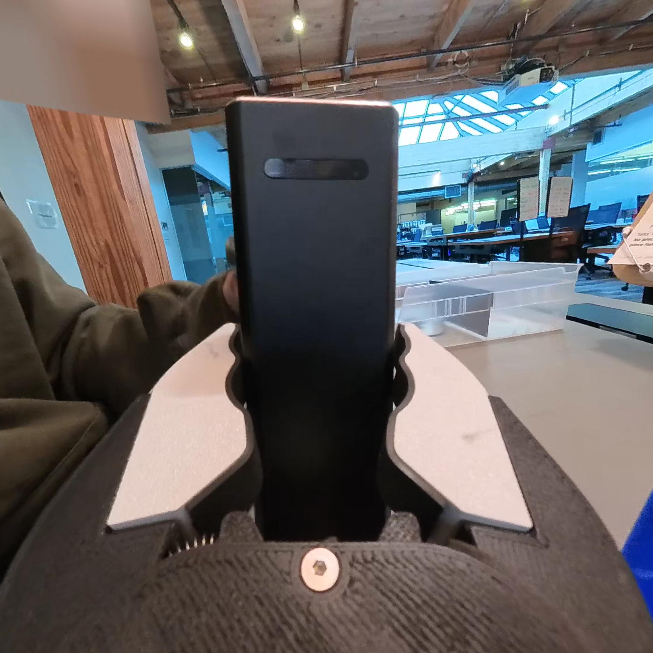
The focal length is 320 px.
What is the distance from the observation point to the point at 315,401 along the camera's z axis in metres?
0.105

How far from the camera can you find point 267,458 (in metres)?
0.107

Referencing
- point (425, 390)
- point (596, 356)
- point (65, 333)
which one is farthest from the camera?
point (596, 356)

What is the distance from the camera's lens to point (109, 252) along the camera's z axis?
85.6cm

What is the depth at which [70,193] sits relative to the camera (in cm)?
82.2

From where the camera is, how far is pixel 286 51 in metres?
4.481

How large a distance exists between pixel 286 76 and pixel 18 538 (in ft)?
19.053

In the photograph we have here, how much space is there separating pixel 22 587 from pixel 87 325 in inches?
13.72

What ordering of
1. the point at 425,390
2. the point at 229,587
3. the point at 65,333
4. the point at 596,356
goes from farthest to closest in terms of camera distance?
the point at 596,356, the point at 65,333, the point at 425,390, the point at 229,587

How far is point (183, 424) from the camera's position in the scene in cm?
7.8

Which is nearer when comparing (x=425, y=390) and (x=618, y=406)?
(x=425, y=390)

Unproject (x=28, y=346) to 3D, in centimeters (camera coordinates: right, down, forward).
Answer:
(-25.8, 1.9, 27.0)

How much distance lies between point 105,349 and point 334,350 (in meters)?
0.301

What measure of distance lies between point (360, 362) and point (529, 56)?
252.37 inches

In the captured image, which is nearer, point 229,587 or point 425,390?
point 229,587

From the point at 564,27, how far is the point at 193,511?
21.706 feet

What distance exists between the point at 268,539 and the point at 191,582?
79 millimetres

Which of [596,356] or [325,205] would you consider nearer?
[325,205]

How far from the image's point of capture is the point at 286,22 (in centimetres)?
397.8

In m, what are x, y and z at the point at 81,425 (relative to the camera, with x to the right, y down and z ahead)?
(-0.233, 0.096, 0.294)

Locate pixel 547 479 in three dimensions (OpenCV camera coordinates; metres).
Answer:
(0.047, 0.033, 0.067)

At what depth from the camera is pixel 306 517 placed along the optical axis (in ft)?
0.368

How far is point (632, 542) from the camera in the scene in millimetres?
83
